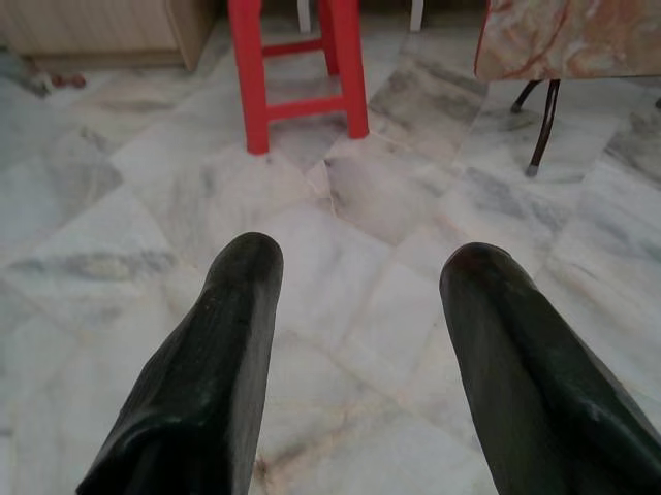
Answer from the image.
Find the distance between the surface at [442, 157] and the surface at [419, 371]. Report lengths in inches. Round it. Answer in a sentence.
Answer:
The estimated distance from the surface at [419, 371] to the surface at [442, 157] is 23 in.
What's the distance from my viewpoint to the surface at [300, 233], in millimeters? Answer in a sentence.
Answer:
Measured from the camera, the surface at [300, 233] is 972 mm away.
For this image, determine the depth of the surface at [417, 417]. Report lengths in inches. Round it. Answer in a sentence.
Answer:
Relative to the camera, the surface at [417, 417] sits at a depth of 29 in.
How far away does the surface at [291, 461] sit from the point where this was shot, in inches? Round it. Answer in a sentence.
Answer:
The camera is separated from the surface at [291, 461] by 27 in.
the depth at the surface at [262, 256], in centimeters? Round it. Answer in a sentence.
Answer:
Looking through the camera, the surface at [262, 256] is about 10 cm away.
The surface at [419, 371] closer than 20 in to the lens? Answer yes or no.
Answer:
no
